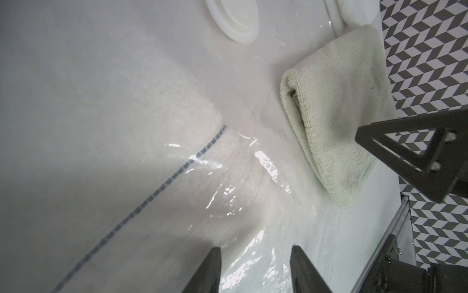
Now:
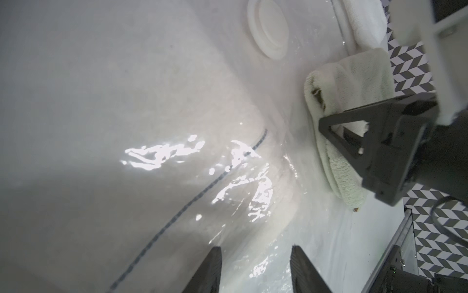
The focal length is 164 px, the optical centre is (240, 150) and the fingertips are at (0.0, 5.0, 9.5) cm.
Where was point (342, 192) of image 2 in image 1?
[328, 189]
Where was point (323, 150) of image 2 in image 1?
[306, 146]
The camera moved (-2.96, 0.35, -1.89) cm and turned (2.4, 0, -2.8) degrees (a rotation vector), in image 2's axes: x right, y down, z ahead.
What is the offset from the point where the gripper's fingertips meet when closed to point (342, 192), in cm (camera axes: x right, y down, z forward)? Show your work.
Match in image 1: (328, 189)
Lens distortion: small
With the camera's turn undone = (328, 189) rotated by (-2.4, 0, 2.8) degrees = (327, 201)
Disparity in x = 327 - 342 = -15 px
Pixels from centre = 327 - 240 = 87 px
Depth = (focal length × move right - pixels from centre × move ahead) / disparity = (164 × (-2.96) - 87 × (-1.89)) / (-15) = (-485.44 - (-164.43)) / (-15) = -321.01 / (-15) = 21.4 cm
Right of the camera ≈ 13.4 cm
Down from the camera ≈ 5.1 cm
Offset = (right, down, depth) - fingertips = (13.4, 5.1, 21.4) - (0.0, 5.0, 9.5) = (13.4, 0.1, 11.9) cm
Is that point where the fingertips would close? no
